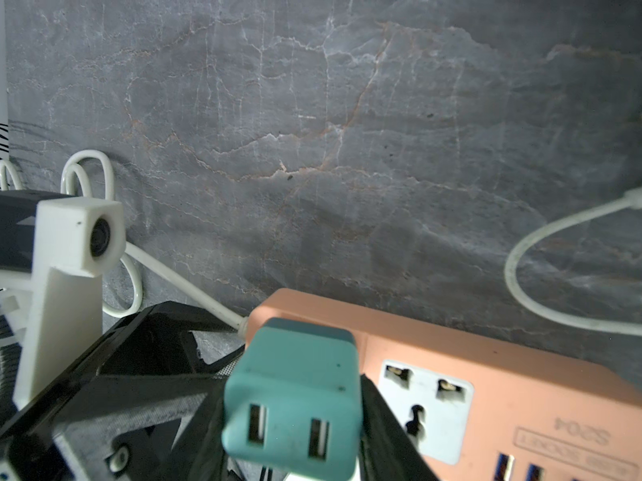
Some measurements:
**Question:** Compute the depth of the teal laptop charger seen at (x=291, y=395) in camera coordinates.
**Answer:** 7.6 cm

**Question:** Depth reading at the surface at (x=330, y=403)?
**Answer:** 7.6 cm

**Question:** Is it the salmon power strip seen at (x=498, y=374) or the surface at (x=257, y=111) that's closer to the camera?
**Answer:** the salmon power strip seen at (x=498, y=374)

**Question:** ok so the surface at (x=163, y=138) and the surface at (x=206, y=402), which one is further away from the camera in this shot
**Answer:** the surface at (x=163, y=138)

